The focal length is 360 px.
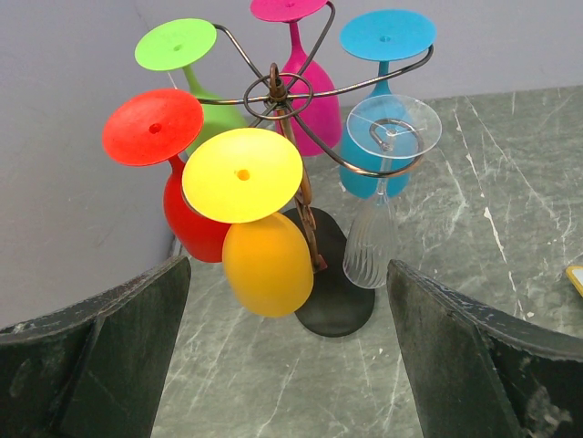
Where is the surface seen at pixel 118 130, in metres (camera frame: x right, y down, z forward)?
(-0.124, -0.065, 0.256)

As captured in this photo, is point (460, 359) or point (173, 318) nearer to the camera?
point (460, 359)

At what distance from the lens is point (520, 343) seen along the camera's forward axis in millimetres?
67

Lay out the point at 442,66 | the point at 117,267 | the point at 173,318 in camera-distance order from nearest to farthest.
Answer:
the point at 173,318 → the point at 117,267 → the point at 442,66

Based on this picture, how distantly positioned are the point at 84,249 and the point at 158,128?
9.44 inches

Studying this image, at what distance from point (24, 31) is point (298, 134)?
11.76 inches

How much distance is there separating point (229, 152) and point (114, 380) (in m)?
0.164

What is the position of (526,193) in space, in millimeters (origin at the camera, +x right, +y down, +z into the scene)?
(382, -44, 571)

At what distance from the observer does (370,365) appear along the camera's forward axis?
465 millimetres

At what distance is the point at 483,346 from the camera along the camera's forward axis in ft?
0.251

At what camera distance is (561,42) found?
62.1 centimetres

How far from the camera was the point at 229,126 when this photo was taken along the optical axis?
36.6 centimetres

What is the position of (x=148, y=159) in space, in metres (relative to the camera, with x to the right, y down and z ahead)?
(-0.096, -0.042, 0.241)

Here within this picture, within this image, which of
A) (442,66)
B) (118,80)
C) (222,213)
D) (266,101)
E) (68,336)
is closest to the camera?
(68,336)

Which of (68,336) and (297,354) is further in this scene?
(297,354)

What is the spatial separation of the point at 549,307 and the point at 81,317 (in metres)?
0.562

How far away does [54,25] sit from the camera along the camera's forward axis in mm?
397

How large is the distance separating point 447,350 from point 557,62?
790 mm

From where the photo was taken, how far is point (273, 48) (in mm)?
643

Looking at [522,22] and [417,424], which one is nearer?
[417,424]

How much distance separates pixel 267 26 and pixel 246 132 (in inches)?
18.14

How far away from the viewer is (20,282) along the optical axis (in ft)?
1.100

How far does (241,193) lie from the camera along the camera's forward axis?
21.5cm
